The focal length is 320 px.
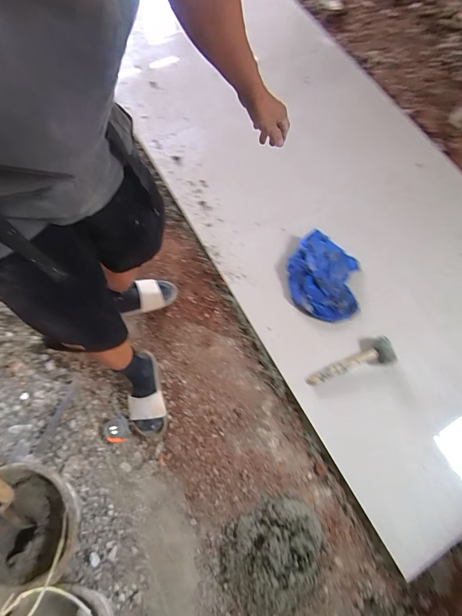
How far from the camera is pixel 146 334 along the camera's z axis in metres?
1.134

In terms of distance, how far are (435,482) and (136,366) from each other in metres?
0.995

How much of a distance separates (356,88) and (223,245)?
1.232 meters

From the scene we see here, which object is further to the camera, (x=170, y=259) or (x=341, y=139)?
(x=341, y=139)

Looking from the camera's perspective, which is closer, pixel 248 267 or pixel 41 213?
pixel 41 213

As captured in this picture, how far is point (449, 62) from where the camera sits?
5.660ft

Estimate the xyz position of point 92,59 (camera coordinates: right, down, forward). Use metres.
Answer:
(-0.115, -0.206, 0.271)

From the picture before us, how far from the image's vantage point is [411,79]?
176.0 centimetres

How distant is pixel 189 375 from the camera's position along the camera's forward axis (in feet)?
3.587

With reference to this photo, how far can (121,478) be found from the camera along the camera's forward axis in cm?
95.1

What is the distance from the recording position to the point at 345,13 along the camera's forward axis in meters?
1.853

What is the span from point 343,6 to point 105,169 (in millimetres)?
2166

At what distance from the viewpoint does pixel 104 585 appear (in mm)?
848

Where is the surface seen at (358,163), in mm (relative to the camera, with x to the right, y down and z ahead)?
(636, -712, 1595)

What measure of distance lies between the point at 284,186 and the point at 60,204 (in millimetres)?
1272

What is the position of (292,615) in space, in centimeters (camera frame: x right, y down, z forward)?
(17.0, 85.0, 84.6)

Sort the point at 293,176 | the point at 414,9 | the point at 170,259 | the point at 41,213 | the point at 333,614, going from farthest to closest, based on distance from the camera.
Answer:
the point at 414,9 > the point at 293,176 > the point at 170,259 > the point at 333,614 > the point at 41,213

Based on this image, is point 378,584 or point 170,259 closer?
point 378,584

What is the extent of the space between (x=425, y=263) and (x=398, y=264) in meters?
0.102

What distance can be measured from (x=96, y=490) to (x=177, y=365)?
0.438 meters

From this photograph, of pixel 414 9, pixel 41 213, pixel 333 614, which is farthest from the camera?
pixel 414 9

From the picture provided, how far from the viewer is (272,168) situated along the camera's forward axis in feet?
5.182

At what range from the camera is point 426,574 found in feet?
2.908
